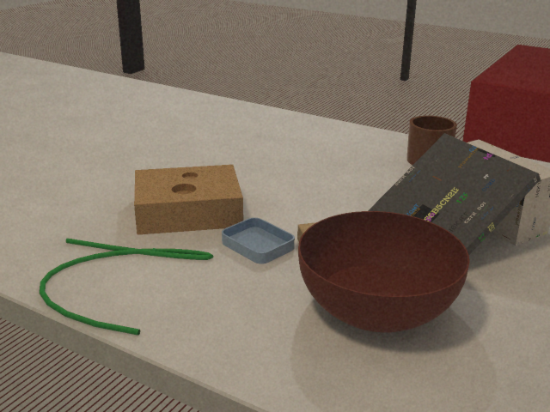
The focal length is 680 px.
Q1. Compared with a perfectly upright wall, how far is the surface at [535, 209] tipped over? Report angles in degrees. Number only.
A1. 0

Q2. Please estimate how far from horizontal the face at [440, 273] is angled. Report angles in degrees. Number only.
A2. 56

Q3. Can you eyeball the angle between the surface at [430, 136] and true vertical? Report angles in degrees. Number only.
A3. 1

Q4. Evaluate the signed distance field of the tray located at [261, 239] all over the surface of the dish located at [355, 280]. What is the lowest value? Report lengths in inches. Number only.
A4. 2.0

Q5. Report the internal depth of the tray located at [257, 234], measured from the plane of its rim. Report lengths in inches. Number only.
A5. 0.4

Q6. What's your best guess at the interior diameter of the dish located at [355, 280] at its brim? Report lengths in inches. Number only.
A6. 5.6

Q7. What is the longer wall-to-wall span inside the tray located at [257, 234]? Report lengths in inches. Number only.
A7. 2.4

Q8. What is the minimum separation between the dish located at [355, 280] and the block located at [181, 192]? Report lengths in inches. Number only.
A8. 4.6

